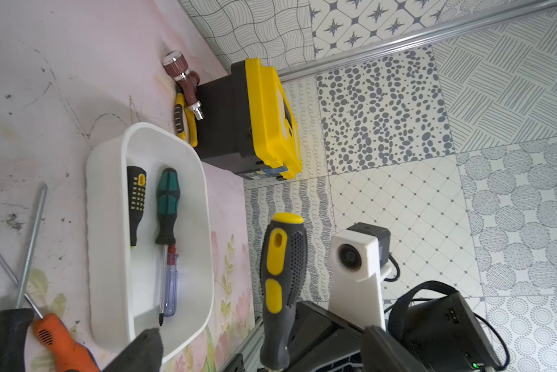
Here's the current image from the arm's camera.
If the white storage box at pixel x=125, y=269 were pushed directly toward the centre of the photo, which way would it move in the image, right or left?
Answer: Right
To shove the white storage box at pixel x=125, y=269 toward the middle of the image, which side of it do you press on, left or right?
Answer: Left
